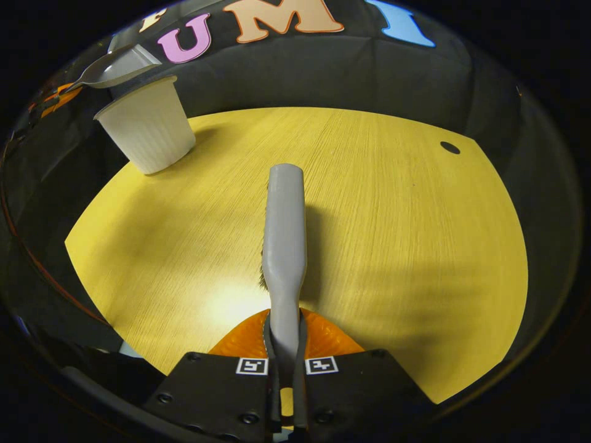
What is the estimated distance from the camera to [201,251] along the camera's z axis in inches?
6.96

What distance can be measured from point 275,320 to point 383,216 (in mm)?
147

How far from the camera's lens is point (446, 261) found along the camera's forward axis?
0.147 metres

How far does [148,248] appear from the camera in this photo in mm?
184

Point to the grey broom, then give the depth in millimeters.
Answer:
[283, 227], 122 millimeters

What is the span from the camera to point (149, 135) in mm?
207

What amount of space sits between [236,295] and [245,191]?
13.0 centimetres

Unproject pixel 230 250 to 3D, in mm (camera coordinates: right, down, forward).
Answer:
(-60, 30, 175)

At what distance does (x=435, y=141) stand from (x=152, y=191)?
0.489m

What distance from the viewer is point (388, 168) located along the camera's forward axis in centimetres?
22.3

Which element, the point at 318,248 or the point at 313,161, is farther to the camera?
the point at 313,161

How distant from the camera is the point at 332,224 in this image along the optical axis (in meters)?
0.182

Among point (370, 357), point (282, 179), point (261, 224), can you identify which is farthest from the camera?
point (261, 224)

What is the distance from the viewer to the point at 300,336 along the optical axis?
91 millimetres

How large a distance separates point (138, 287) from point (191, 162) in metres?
0.223

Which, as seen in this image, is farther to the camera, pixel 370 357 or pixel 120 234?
pixel 120 234

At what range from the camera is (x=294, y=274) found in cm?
11.1

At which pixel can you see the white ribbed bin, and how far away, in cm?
[146,132], 20.0 cm

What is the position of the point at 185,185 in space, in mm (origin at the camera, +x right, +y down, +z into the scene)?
(-151, -58, 239)
